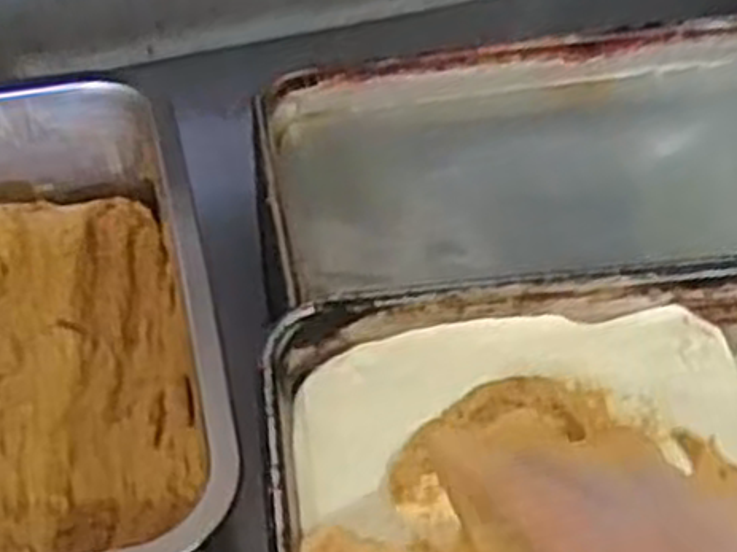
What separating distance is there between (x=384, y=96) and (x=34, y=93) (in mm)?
211

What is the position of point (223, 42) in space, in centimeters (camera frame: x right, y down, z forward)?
(-12.7, -20.2, 101.1)

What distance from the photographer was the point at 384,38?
106.5 centimetres

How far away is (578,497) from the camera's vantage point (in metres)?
0.324

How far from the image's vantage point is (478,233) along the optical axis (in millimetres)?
621

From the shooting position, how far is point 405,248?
609mm

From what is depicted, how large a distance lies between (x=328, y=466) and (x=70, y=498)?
195 mm

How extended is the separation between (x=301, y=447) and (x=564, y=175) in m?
0.267

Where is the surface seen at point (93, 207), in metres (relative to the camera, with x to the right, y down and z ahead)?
(-0.173, -0.043, 0.721)

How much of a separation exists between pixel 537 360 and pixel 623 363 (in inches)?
1.49

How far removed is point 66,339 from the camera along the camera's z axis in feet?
2.196

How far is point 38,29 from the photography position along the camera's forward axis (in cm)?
95.9

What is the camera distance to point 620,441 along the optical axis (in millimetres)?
387

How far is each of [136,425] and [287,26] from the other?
0.508 m

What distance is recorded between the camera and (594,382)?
50.3 centimetres

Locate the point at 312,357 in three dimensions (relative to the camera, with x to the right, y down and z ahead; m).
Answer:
(-0.026, 0.037, 0.519)

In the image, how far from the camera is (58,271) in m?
0.697
